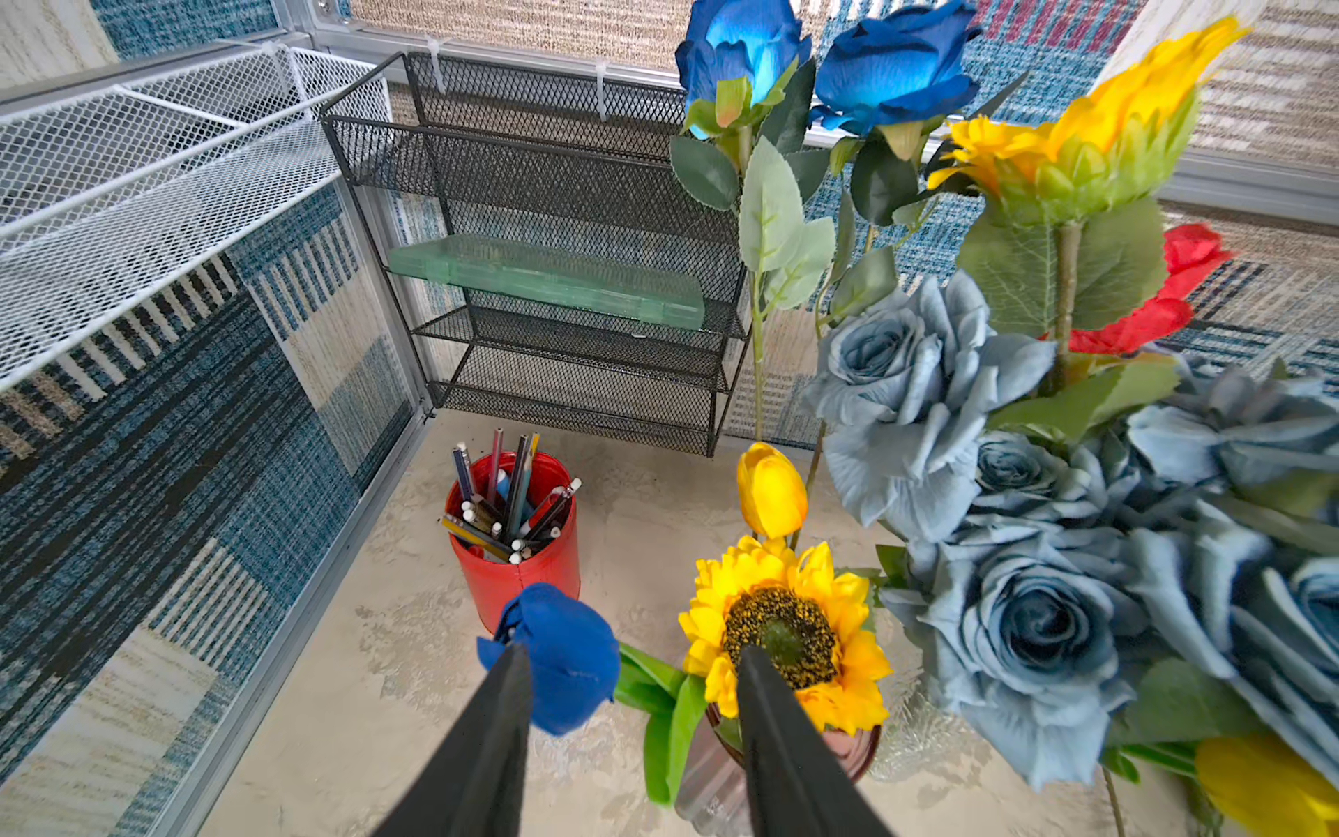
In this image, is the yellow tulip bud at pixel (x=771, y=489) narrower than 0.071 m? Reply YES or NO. YES.
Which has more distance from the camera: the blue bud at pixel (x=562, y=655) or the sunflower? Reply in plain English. The more distant is the sunflower.
